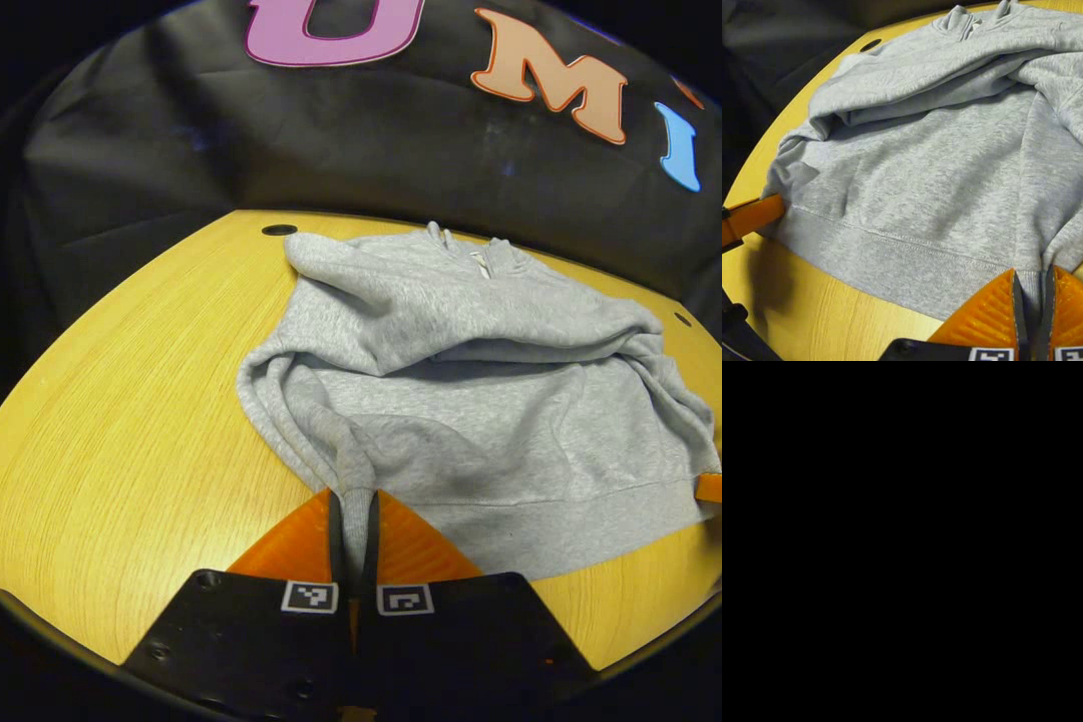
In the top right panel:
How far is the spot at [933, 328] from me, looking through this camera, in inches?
about 6.0 in
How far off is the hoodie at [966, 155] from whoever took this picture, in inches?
about 8.0 in
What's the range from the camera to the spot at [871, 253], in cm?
about 20.5 cm
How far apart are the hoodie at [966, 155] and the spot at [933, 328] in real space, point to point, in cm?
about 14.4 cm
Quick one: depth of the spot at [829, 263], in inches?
about 8.9 in
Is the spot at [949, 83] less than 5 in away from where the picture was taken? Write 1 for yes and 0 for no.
0
